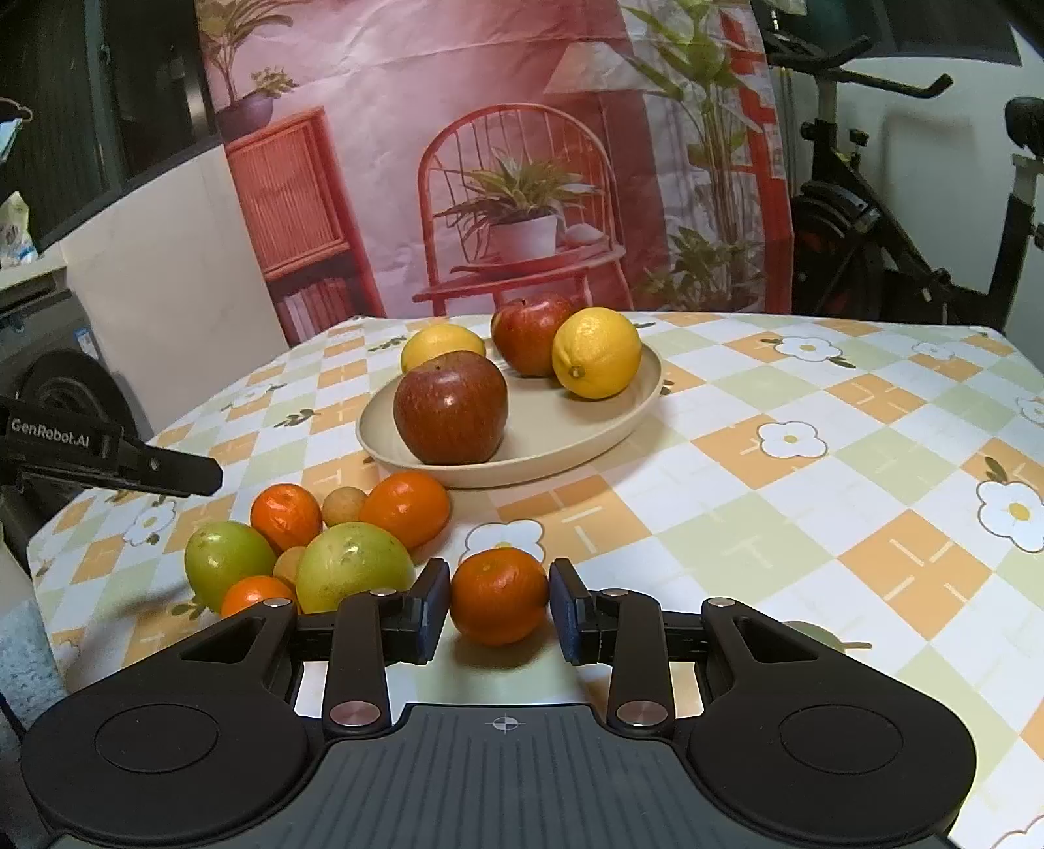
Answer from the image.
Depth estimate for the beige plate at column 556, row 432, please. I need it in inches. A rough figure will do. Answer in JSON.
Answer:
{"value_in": 11}
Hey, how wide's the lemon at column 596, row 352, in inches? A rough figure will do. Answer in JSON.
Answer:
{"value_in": 2}
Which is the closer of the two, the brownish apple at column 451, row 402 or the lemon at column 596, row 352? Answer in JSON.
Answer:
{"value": "brownish apple"}
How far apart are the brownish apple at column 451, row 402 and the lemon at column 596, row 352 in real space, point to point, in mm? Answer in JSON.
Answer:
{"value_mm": 93}
